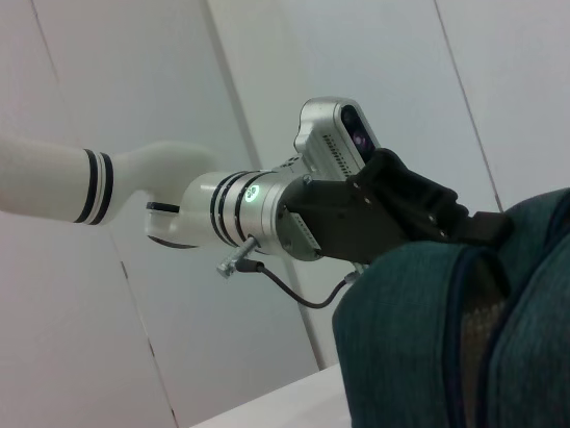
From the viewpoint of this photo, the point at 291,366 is 1.45 m away.
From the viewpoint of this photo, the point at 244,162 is 1.43 m away.
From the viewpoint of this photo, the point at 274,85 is 1.20 m away.
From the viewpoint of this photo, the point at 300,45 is 1.04 m away.
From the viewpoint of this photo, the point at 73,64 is 1.37 m away.
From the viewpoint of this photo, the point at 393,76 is 0.82 m away.
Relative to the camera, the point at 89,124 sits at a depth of 1.38 m.
